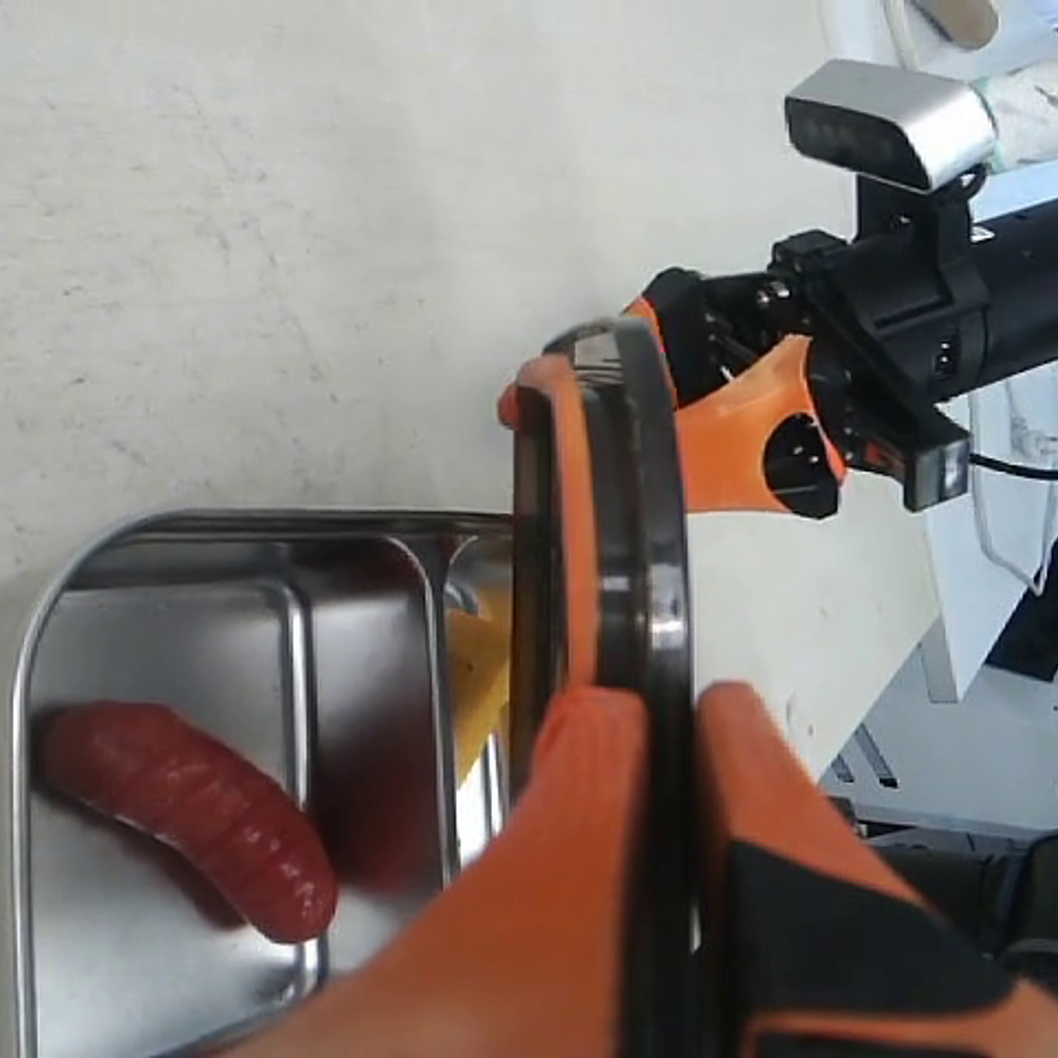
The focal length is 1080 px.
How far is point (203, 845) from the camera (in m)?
0.273
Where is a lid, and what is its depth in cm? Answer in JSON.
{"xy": [598, 486], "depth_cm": 11.8}
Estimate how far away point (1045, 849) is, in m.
0.558
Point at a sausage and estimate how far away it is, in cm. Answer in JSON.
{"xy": [126, 759], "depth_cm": 25.7}
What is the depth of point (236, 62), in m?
0.343
